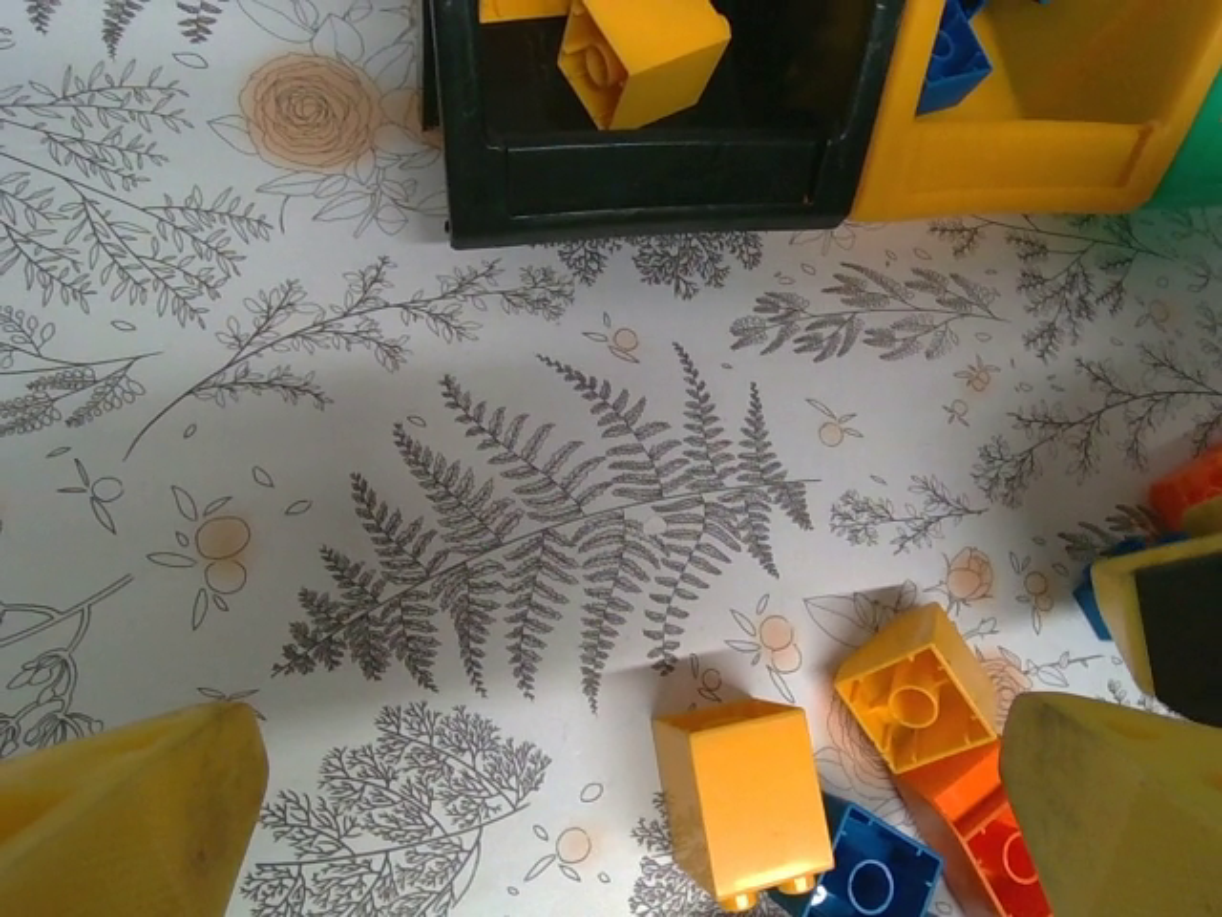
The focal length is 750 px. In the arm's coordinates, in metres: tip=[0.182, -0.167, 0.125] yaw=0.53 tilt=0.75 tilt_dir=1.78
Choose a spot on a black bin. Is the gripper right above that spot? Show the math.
Black bin: at (770, 151)
Going straight down, the gripper lands at: (513, 690)
Offset right in the picture ≈ 0.062 m
Offset up in the picture ≈ 0.144 m
Picture right, in the arm's axes = (cos(yaw), sin(yaw)) = (cos(0.53), sin(0.53)) = (0.863, 0.506)
Picture up, in the arm's axes = (-sin(yaw), cos(yaw)) = (-0.506, 0.863)
Move = offset right × picture right + offset up × picture up = 0.062 × (0.863, 0.506) + 0.144 × (-0.506, 0.863) = (-0.019, 0.156) m
New position = tip + move = (0.182, -0.167) + (-0.019, 0.156) = (0.163, -0.011) m
Distance to move = √((-0.019)² + 0.156²) = 0.157 m
Lined up (within 0.02 m)? 0.157 ≥ 0.02, so no
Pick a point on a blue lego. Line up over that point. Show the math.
Blue lego: at (884, 877)
Going straight down, the gripper lands at: (513, 690)
Offset right in the picture ≈ 0.095 m
Offset up in the picture ≈ -0.049 m
Picture right, in the arm's axes = (cos(yaw), sin(yaw)) = (cos(0.53), sin(0.53)) = (0.863, 0.506)
Picture up, in the arm's axes = (-sin(yaw), cos(yaw)) = (-0.506, 0.863)
Move = offset right × picture right + offset up × picture up = 0.095 × (0.863, 0.506) + (-0.049) × (-0.506, 0.863) = (0.107, 0.006) m
New position = tip + move = (0.182, -0.167) + (0.107, 0.006) = (0.289, -0.161) m
Distance to move = √(0.107² + 0.006²) = 0.107 m
Lined up already (within 0.02 m)? 0.107 ≥ 0.02, so no
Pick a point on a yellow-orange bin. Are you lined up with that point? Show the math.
Yellow-orange bin: at (1075, 125)
Going straight down, the gripper lands at: (513, 690)
Offset right in the picture ≈ 0.169 m
Offset up in the picture ≈ 0.170 m
Picture right, in the arm's axes = (cos(yaw), sin(yaw)) = (cos(0.53), sin(0.53)) = (0.863, 0.506)
Picture up, in the arm's axes = (-sin(yaw), cos(yaw)) = (-0.506, 0.863)
Move = offset right × picture right + offset up × picture up = 0.169 × (0.863, 0.506) + 0.170 × (-0.506, 0.863) = (0.060, 0.232) m
New position = tip + move = (0.182, -0.167) + (0.060, 0.232) = (0.242, 0.065) m
Distance to move = √(0.060² + 0.232²) = 0.240 m
Lined up (within 0.02 m)? 0.240 ≥ 0.02, so no
